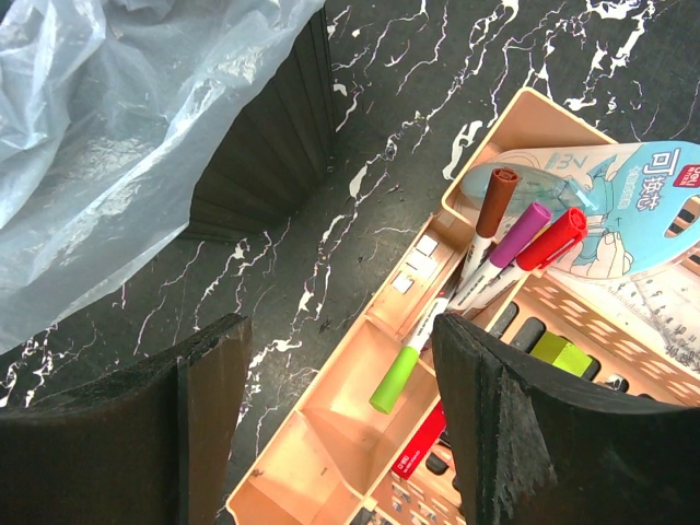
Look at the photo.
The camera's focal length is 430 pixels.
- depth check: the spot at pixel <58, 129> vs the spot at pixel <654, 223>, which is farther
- the spot at pixel <654, 223>
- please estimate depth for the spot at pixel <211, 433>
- 10.1 centimetres
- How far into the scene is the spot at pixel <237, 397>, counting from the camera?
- 12.8 centimetres
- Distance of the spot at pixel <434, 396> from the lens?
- 24.7 centimetres
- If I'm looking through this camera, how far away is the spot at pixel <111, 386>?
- 7.8 centimetres
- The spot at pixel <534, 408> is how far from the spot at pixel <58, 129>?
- 9.2 centimetres
